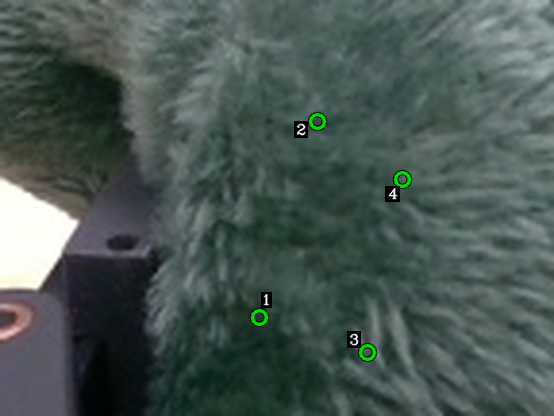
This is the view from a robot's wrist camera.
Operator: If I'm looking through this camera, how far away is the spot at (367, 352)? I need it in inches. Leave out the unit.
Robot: 2.6
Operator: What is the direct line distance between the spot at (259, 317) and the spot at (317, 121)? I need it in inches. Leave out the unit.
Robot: 0.7
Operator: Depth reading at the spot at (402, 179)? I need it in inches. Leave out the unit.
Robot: 2.7
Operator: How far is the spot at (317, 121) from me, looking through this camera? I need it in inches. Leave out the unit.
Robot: 2.7
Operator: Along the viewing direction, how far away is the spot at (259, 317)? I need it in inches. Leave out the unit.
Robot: 2.7
